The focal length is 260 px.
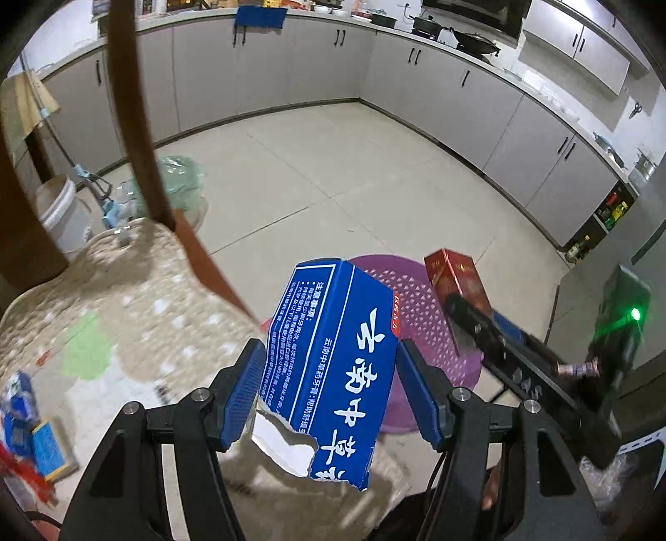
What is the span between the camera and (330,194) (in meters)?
1.031

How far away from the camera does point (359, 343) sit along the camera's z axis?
0.340 ft

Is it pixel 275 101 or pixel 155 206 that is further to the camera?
pixel 275 101

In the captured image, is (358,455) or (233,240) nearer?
(358,455)

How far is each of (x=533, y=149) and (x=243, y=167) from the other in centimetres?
170.2

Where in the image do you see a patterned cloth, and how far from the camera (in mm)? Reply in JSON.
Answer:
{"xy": [125, 333], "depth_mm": 187}

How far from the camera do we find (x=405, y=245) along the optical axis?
94.2 cm

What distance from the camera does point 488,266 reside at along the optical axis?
0.991 m

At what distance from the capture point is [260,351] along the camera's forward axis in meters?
0.104

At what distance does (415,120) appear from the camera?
1632mm

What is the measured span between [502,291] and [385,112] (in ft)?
5.529

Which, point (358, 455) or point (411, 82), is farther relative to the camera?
point (411, 82)

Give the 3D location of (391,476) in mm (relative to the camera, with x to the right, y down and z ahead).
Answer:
(49, 163, 158)

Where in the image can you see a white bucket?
(63, 212)

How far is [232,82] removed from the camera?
3.543ft

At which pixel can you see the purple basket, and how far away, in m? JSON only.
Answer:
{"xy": [421, 308], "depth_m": 0.354}

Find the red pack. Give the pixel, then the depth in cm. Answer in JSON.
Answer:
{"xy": [456, 279], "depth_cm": 18.2}

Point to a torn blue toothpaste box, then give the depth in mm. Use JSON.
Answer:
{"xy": [333, 366], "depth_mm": 96}

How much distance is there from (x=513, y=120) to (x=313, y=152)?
4.243 feet

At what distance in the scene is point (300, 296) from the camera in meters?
0.113

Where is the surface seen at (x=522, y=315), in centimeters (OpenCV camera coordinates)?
(82.5, 16.6, 87.3)

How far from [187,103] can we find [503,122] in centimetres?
190.0
